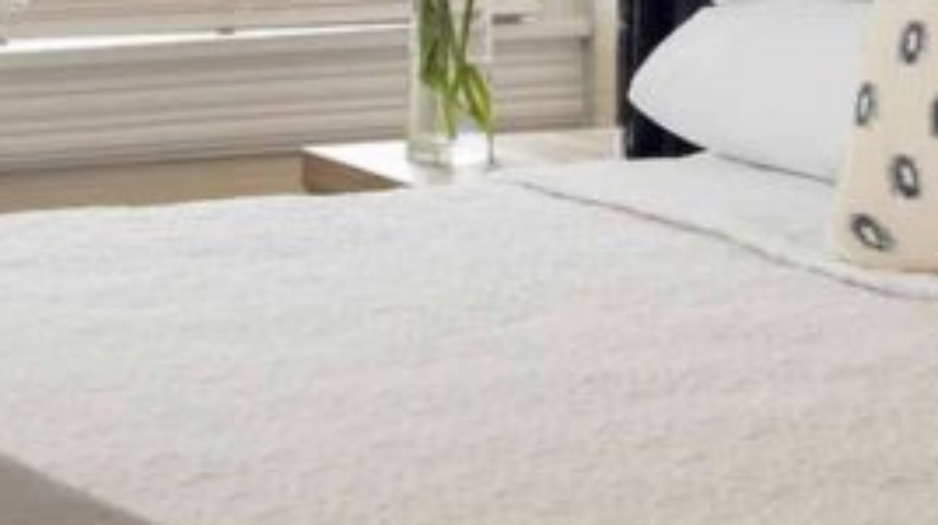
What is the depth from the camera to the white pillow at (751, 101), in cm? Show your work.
Edges: (630, 92), (857, 92)
True span parallel to the image plane ≈ 17.6 cm
Span in the image = 857 - 630 = 227 px
Focal length ≈ 3420 px
Distance = focal length * true span / span in the image = 3420 * 17.6 / 227 = 265.2 cm
